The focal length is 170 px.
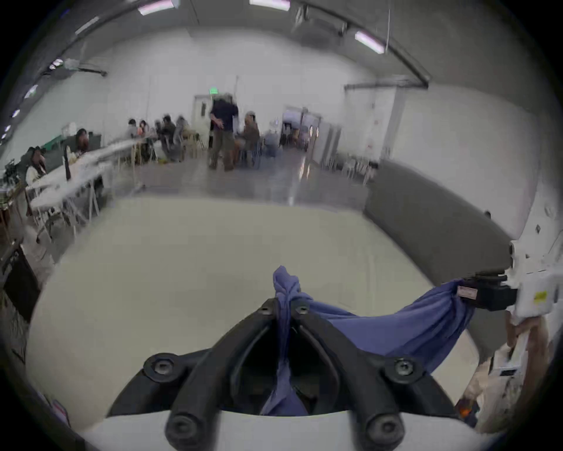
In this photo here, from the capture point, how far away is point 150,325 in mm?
325

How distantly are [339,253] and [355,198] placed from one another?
3.498m

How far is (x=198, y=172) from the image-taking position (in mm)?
3127

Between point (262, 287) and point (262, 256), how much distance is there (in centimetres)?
16.2

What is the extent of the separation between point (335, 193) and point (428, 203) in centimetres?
313.9

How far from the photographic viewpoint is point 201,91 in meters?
4.337

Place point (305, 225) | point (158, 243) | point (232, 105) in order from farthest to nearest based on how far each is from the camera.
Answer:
point (232, 105) > point (305, 225) > point (158, 243)

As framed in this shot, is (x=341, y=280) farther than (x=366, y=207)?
No

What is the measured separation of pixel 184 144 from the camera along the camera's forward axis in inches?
154.76

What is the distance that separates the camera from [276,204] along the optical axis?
3.790 feet

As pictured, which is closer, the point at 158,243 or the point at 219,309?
the point at 219,309

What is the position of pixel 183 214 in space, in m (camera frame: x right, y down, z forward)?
(-0.549, -0.065, 0.833)

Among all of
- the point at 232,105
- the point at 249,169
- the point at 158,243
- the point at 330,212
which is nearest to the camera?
the point at 158,243

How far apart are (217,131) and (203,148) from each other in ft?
10.602

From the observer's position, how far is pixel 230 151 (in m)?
3.303

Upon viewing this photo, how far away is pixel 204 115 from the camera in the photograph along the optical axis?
4948 millimetres

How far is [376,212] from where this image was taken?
1.179m

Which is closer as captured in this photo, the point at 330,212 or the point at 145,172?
the point at 330,212

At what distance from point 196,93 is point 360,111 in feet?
23.269

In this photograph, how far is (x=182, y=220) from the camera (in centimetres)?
78.7

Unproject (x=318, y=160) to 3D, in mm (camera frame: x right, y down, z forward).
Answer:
(1489, -2693, 6392)

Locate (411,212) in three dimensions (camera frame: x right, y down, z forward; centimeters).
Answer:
(84.1, -9.1, 87.5)

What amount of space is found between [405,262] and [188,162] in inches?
183.48
